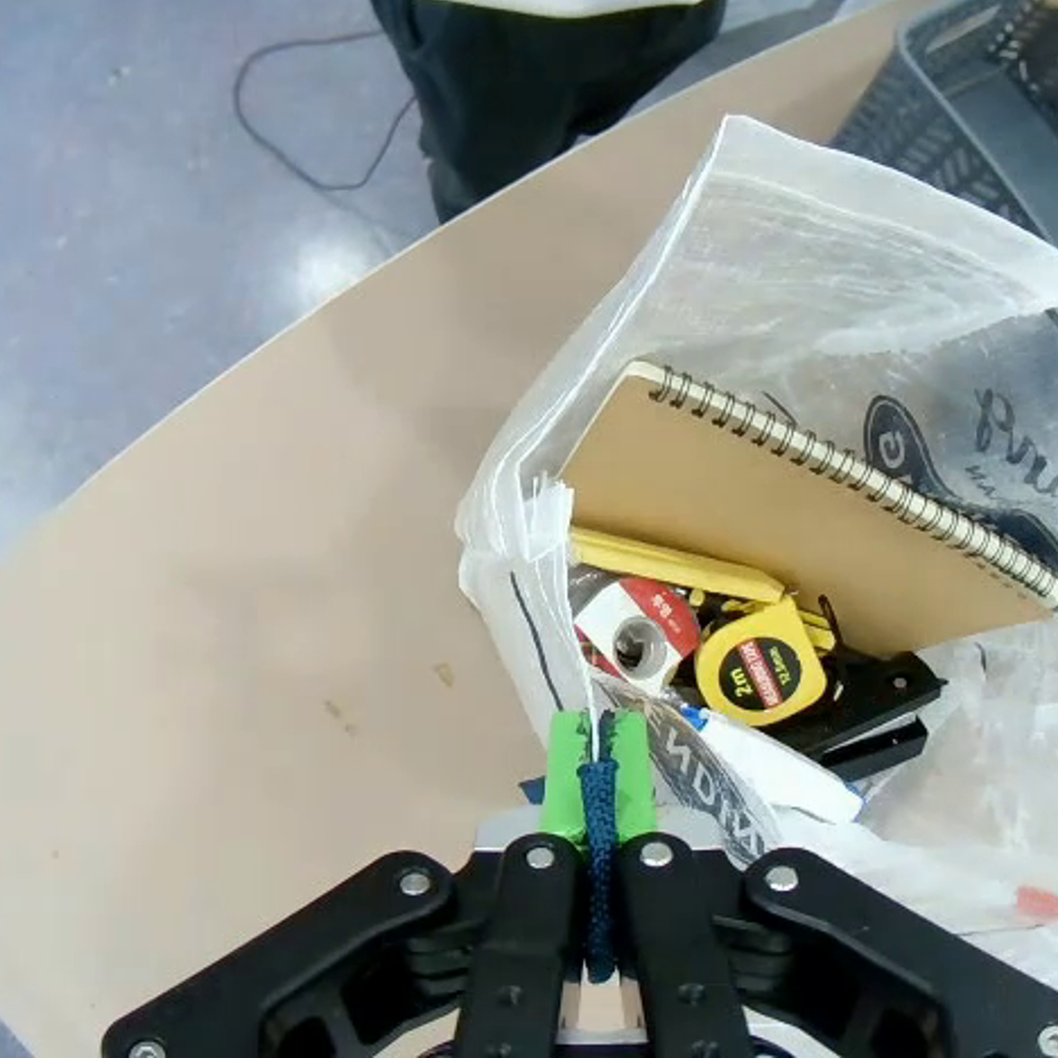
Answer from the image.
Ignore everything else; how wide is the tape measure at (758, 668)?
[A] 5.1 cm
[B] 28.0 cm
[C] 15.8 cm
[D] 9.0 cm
[A] 5.1 cm
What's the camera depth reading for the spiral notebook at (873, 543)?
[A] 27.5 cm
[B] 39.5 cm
[A] 27.5 cm
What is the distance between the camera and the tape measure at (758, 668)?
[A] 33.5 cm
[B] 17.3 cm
[A] 33.5 cm
